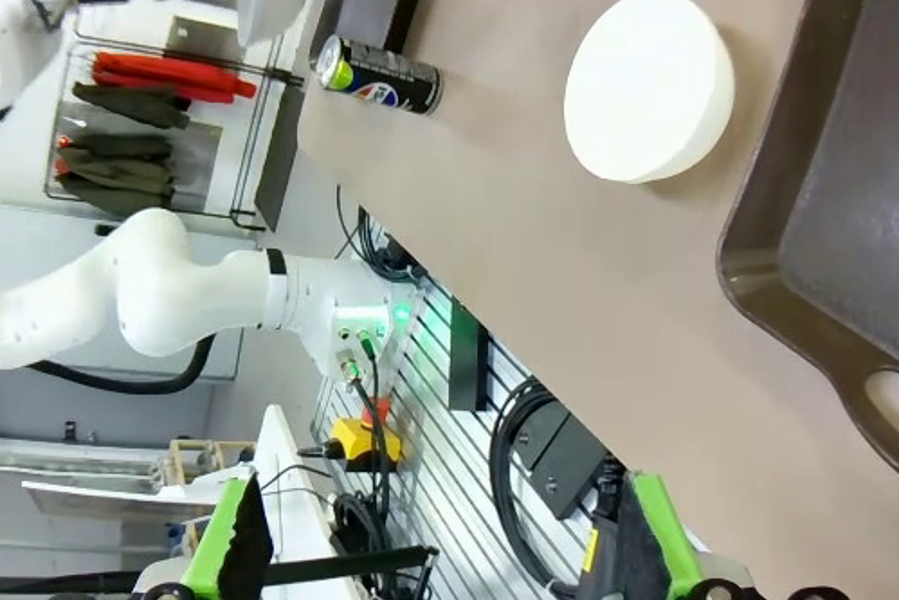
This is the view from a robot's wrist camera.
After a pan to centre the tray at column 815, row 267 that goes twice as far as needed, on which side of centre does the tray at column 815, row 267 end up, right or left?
left

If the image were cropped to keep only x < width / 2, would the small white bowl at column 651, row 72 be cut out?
yes

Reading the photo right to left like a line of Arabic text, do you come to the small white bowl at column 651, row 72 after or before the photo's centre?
before

